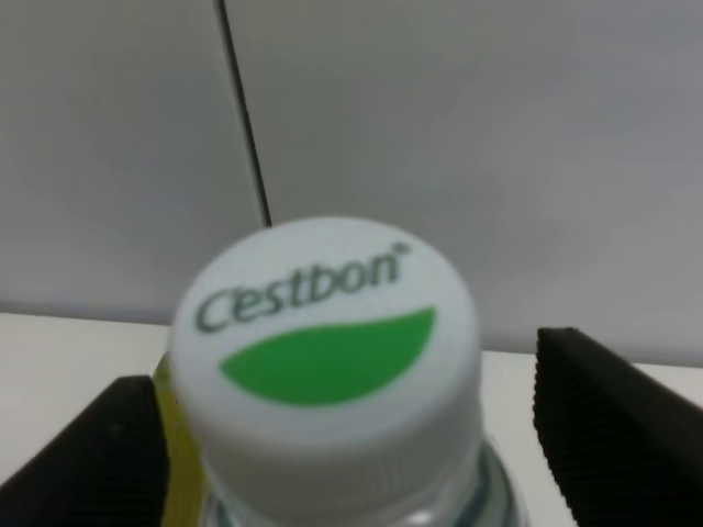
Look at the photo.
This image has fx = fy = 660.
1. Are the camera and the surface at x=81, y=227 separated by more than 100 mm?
Yes.
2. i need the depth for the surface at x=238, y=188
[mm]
261 mm.
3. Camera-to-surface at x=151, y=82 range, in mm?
236 mm.
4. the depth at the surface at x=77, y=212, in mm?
290 mm.
